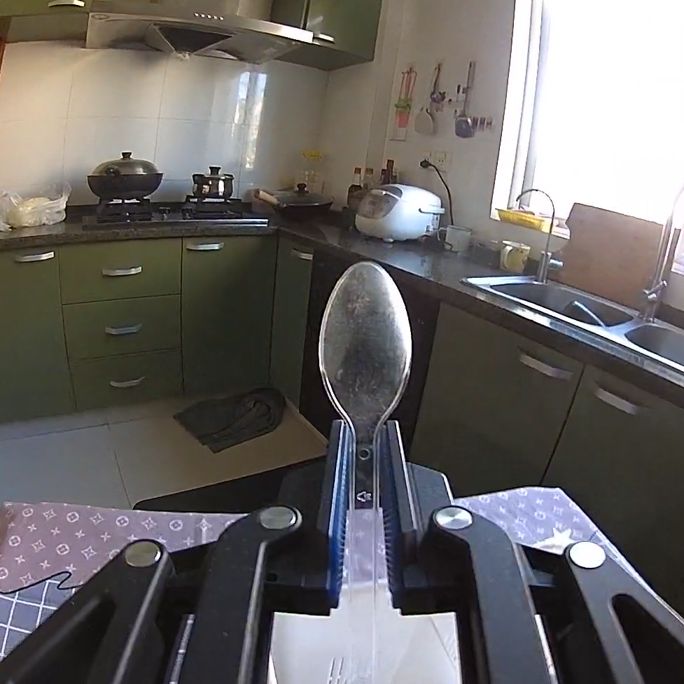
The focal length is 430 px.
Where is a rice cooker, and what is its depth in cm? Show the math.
Location: (391, 211)
Opposite edges: (360, 203), (438, 223)
Size in the image = sqrt((438 - 360)^2 + (223 - 203)^2) = 81 px
True size ≈ 30.3 cm
Depth = focal length * true size / size in the image = 430 * 30.3 / 81 = 160.9 cm
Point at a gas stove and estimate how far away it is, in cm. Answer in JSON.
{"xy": [114, 213], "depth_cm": 144.8}
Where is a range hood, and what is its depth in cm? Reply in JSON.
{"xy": [196, 15], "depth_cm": 120.4}
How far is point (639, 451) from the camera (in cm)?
64.2
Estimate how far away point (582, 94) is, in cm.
122.2
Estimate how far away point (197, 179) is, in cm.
161.8
